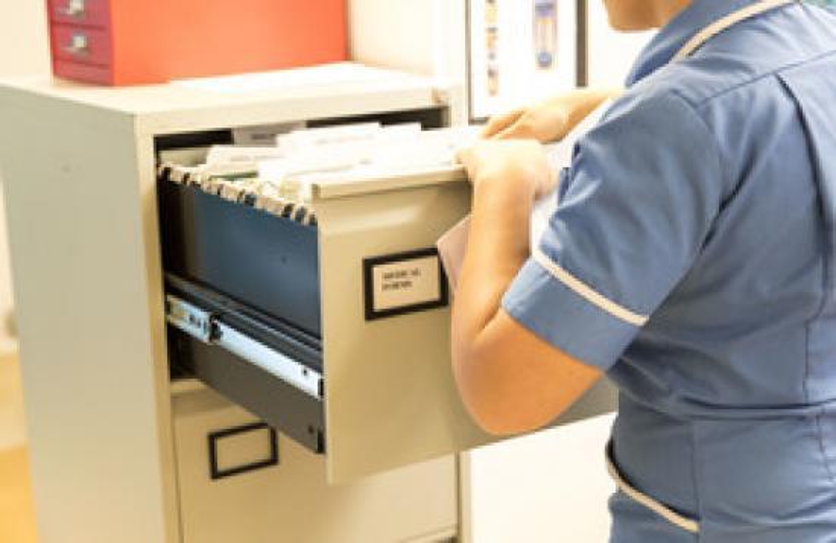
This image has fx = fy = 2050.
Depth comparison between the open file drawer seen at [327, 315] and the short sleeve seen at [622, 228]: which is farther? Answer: The open file drawer.
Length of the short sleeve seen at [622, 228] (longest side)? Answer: Approx. 0.25 m.
